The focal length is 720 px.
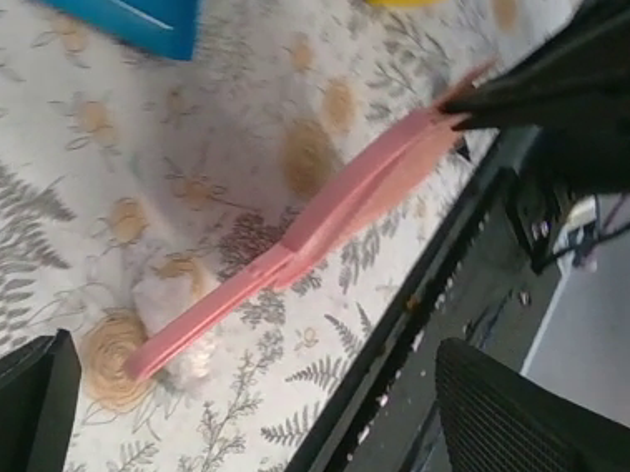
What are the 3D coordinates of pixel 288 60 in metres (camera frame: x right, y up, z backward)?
(-0.014, 0.090, -0.369)

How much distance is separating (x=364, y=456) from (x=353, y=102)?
0.201 m

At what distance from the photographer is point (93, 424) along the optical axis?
0.907 ft

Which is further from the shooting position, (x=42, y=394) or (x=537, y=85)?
(x=537, y=85)

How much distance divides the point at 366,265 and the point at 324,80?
0.107 metres

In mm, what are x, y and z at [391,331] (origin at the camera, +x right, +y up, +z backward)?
(45, -58, -437)

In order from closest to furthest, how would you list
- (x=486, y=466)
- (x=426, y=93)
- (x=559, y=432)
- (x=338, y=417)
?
(x=559, y=432) < (x=486, y=466) < (x=338, y=417) < (x=426, y=93)

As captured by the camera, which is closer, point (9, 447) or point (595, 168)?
point (9, 447)

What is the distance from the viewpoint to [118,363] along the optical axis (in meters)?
0.286

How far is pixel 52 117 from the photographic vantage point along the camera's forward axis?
0.266 metres

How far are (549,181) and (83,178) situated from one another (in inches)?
16.06

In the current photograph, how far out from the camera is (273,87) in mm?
360

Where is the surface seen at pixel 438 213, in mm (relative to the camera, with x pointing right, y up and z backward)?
(79, 14, -474)

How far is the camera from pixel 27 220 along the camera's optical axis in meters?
0.258

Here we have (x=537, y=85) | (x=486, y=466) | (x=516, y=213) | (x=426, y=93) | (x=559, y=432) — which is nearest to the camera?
(x=559, y=432)

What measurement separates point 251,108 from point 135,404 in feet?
0.491

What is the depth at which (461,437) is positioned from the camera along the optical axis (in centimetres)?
12.8

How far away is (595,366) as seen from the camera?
674 mm

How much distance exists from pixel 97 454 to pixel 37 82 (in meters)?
0.147

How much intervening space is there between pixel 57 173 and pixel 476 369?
0.198 m

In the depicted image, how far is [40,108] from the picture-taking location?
0.861 feet

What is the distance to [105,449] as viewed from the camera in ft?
0.921

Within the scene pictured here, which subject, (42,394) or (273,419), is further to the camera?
(273,419)
